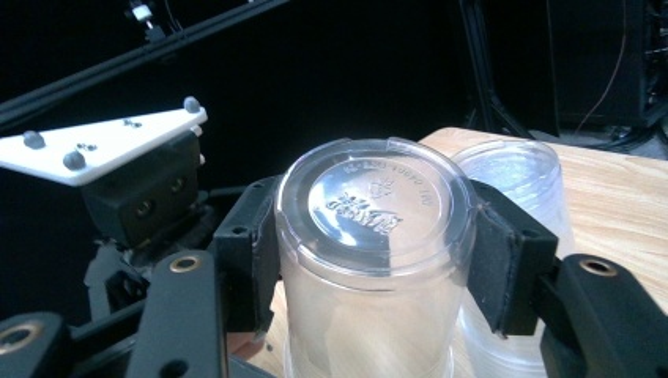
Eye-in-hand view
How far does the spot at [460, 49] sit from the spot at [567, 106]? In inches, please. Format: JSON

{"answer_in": 21.0}

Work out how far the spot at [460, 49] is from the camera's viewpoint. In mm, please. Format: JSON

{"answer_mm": 1350}

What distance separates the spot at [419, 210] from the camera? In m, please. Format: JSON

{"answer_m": 0.081}

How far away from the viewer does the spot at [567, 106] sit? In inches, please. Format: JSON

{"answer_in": 56.5}

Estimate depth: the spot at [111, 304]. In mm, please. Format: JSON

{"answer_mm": 146}

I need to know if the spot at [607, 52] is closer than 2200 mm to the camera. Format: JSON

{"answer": true}

